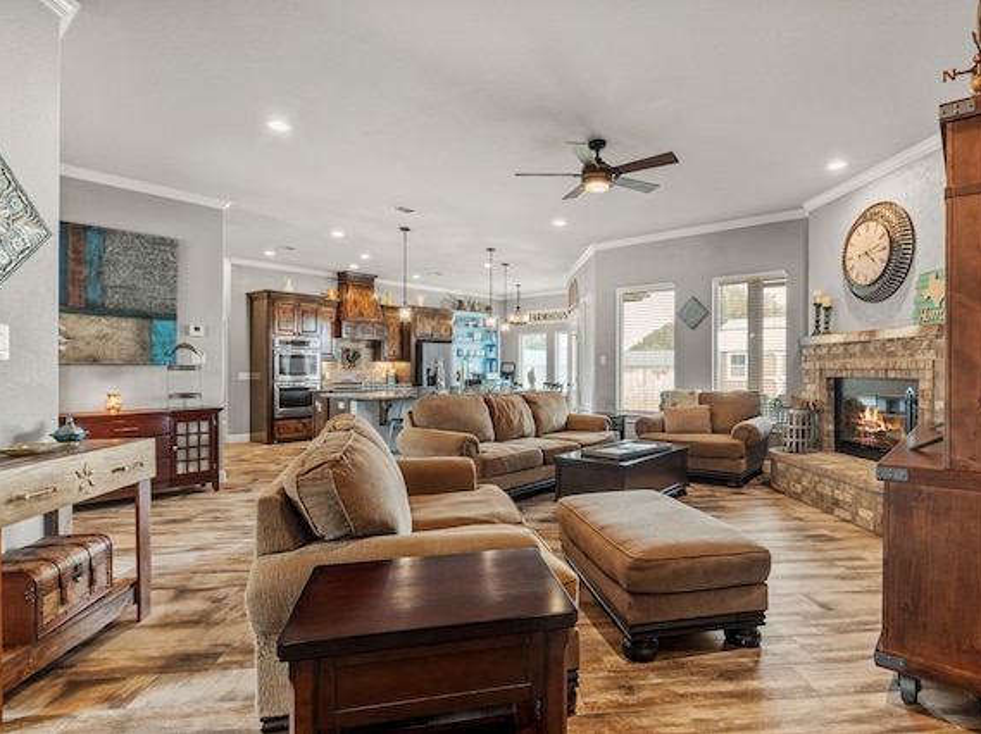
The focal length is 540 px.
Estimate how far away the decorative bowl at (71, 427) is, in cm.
237.3
